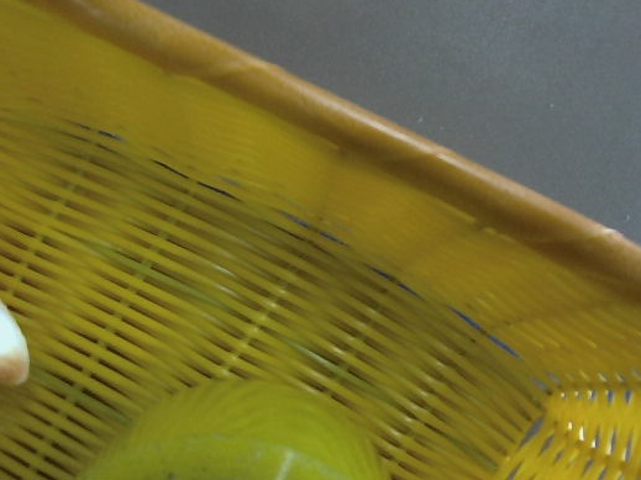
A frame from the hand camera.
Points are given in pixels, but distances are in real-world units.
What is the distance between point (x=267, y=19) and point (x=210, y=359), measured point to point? 12 cm
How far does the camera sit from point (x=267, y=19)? 20 cm
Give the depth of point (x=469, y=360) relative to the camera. 19 cm
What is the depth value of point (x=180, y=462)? 14 cm
